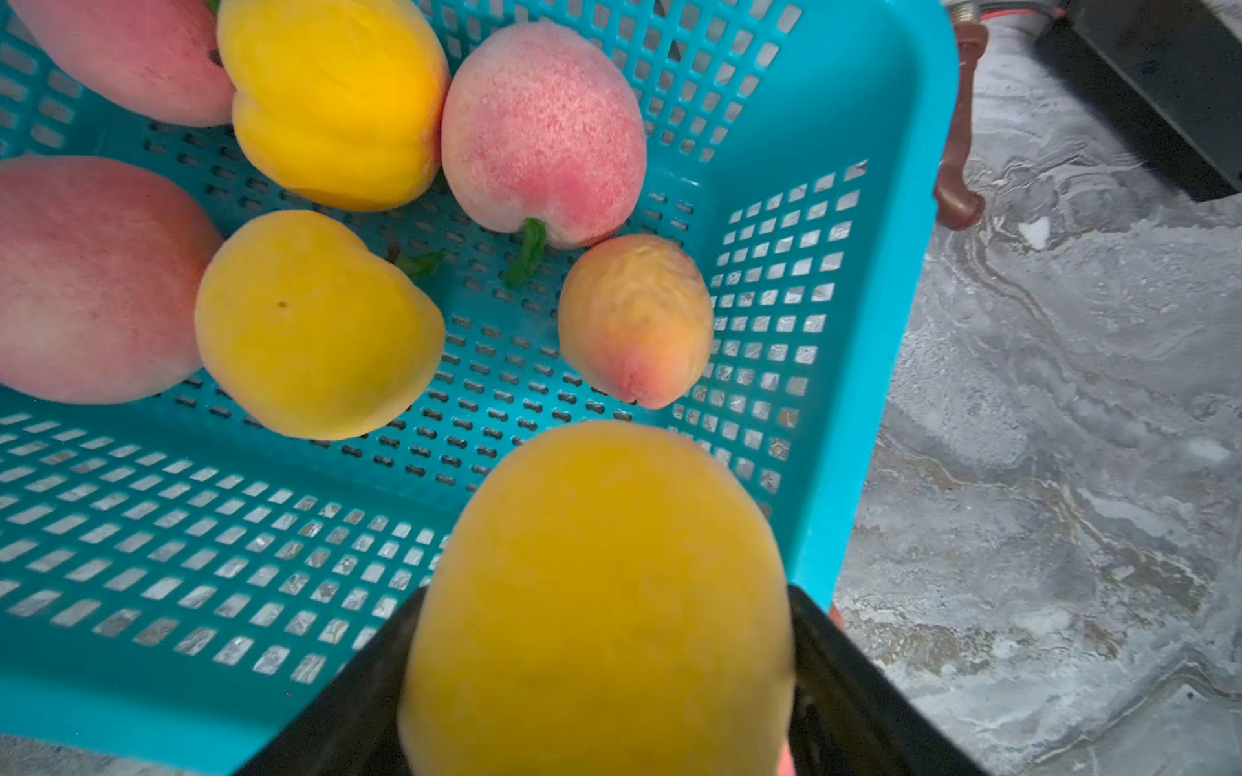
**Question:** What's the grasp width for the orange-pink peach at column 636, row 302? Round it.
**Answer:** About 6 centimetres, judging by the image.

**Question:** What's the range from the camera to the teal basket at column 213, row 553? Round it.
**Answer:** 15 centimetres, roughly.

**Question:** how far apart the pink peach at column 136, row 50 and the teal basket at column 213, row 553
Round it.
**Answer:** Estimated: 16 centimetres.

